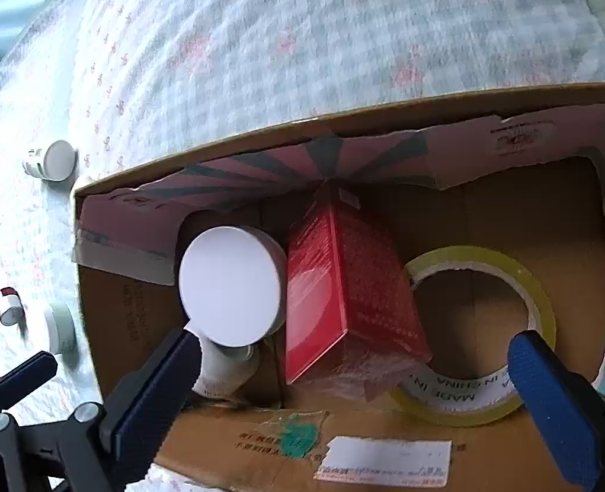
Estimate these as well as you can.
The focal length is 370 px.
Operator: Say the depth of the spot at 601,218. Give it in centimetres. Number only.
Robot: 15.2
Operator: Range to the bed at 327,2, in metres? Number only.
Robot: 0.228
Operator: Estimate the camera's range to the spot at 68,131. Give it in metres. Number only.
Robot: 0.380
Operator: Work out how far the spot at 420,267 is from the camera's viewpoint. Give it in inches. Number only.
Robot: 6.6
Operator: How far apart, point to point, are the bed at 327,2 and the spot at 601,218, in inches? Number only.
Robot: 9.2
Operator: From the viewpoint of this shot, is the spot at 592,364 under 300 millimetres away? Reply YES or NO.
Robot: YES.
